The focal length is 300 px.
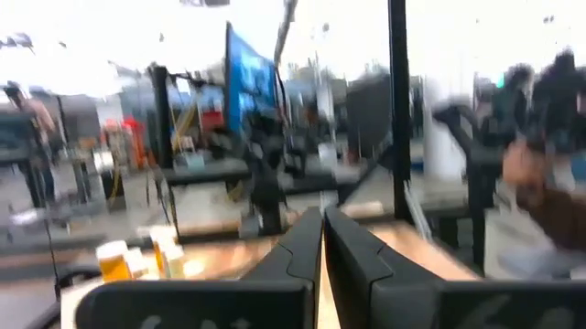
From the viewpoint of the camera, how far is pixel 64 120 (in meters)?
3.48

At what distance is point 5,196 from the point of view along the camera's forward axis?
11.041ft

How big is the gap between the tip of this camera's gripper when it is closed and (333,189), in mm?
682

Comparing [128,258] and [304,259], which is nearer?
[304,259]

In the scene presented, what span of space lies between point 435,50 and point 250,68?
365.0 cm

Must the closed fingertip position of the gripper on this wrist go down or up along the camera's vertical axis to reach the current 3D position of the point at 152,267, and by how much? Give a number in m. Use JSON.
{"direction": "down", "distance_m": 0.137}

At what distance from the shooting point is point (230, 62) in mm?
575

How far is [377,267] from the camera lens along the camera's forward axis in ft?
0.21

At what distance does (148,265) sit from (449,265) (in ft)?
1.55

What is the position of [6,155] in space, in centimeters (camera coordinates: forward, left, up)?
(324.7, 319.4, 12.6)

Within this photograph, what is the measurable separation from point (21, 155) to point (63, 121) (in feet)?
1.84

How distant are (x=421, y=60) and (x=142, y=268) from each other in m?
3.94

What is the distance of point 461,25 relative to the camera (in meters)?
3.44

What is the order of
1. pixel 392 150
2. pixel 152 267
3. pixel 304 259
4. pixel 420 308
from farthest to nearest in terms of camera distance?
pixel 392 150
pixel 152 267
pixel 304 259
pixel 420 308

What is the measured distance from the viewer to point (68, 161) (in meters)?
3.50

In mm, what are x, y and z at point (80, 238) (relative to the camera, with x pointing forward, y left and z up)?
(2456, 1804, -602)

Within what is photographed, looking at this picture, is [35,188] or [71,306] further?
[35,188]

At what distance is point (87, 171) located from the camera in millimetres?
3552

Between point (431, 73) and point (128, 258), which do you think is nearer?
point (128, 258)

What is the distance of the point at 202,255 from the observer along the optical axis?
564mm

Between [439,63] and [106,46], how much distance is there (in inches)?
156.36

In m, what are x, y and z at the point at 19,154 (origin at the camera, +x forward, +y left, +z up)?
(3.280, 3.085, 0.138)

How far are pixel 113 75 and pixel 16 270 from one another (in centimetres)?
231.5

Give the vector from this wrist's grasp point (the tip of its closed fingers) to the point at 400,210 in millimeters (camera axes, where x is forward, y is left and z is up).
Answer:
(592, -238, -84)

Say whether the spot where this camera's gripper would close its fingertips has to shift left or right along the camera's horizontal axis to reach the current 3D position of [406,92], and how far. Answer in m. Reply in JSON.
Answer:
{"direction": "right", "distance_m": 0.262}

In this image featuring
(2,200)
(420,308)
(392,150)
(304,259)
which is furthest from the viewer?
(2,200)

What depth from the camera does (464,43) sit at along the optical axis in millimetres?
3467
